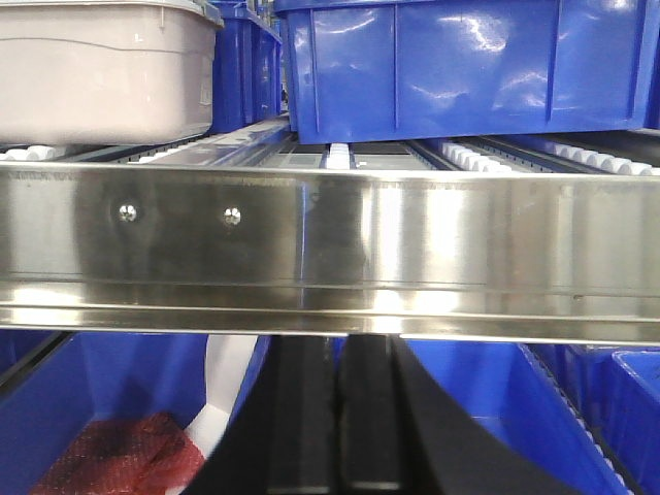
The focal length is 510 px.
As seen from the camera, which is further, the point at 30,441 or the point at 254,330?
the point at 30,441

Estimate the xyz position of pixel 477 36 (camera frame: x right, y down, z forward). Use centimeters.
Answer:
(17.1, -22.5, 59.5)

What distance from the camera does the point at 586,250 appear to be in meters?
0.265

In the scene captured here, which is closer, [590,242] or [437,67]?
[590,242]

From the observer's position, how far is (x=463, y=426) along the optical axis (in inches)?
3.07

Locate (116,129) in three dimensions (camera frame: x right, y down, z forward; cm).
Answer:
(-22.1, -10.5, 52.9)

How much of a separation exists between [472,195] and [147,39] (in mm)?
385

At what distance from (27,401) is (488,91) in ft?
2.542

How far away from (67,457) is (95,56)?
0.634 meters

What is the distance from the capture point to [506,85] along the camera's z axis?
615mm

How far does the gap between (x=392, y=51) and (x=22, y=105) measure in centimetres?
40.4

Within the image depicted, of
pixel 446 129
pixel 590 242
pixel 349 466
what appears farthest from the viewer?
pixel 446 129

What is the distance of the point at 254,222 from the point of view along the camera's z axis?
0.267m

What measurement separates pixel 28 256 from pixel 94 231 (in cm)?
4.0

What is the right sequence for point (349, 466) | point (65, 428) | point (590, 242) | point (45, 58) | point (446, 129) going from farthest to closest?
point (65, 428), point (446, 129), point (45, 58), point (590, 242), point (349, 466)

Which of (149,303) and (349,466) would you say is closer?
(349,466)

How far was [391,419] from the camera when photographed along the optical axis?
0.087m

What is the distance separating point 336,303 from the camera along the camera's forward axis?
0.909ft

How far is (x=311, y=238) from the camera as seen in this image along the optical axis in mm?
269

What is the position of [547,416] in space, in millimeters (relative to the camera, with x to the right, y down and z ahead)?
(325, 279, 773)

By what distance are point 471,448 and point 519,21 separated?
0.613 meters

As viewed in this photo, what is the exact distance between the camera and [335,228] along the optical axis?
268 millimetres

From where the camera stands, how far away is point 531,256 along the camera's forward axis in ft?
0.873
